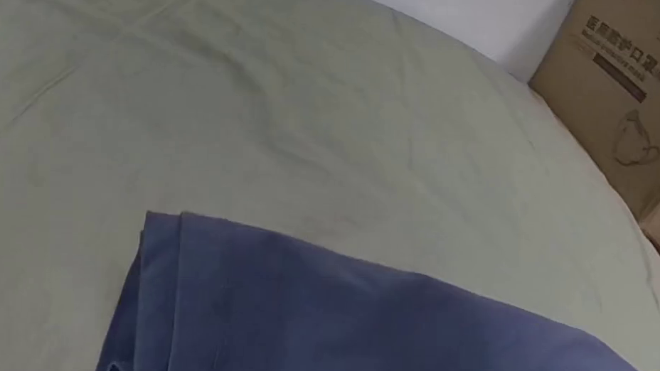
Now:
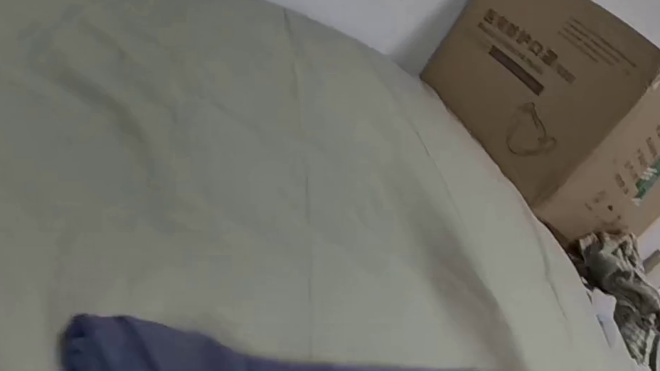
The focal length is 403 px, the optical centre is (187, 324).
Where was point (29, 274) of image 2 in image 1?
[147, 172]
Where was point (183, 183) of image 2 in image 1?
[293, 125]
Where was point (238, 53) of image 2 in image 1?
[347, 38]
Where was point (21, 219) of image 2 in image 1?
[144, 133]
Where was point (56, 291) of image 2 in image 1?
[171, 186]
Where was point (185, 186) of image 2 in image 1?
[294, 127]
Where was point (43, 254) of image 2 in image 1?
[161, 160]
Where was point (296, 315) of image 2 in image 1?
[396, 241]
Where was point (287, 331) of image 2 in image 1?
[386, 252]
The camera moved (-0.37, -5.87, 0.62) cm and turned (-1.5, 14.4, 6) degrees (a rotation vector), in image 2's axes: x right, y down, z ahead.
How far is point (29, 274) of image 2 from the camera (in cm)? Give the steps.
Same point in image 1: (147, 172)
Lens distortion: too large to triangulate
Estimated depth ≈ 19.0 cm
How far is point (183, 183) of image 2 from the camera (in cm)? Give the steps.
Same point in image 1: (293, 125)
Lens distortion: too large to triangulate
Estimated depth ≈ 25.7 cm
